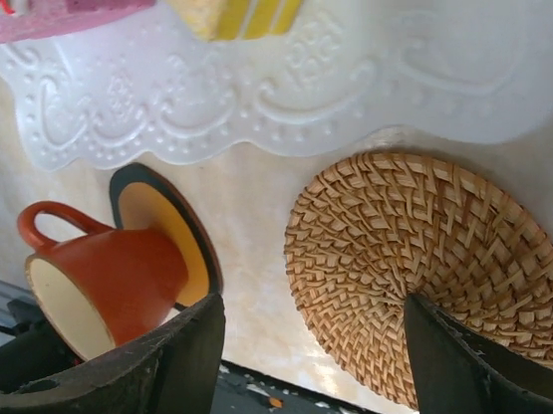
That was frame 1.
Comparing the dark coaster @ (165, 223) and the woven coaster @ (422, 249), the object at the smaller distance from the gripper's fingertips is the woven coaster.
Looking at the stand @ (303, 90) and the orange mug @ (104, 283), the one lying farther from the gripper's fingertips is the orange mug.
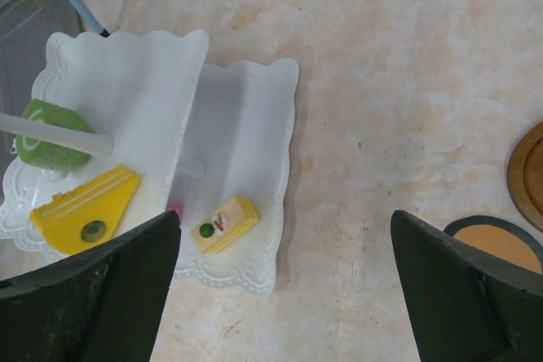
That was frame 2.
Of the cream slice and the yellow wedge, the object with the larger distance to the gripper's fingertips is the cream slice.
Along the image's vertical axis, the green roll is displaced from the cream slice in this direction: up.
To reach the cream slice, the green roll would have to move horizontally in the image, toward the right.
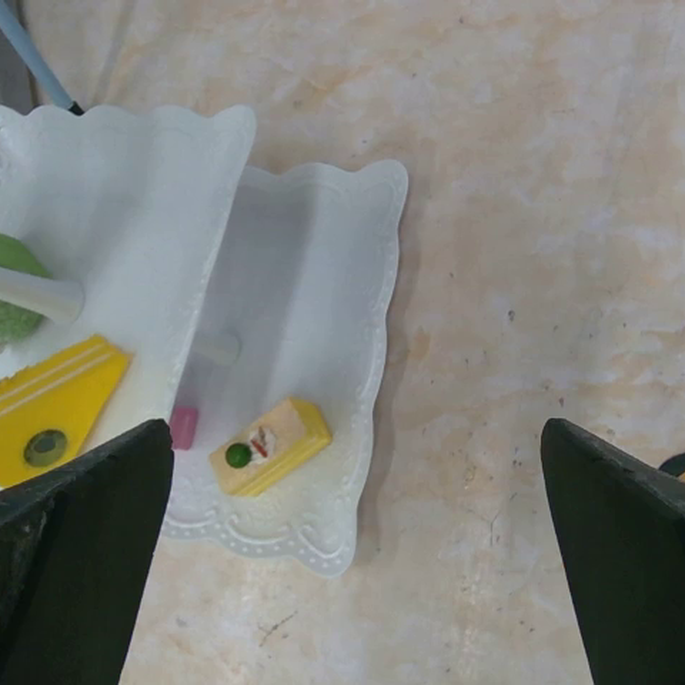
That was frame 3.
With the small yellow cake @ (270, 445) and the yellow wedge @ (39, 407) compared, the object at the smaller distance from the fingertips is the yellow wedge.
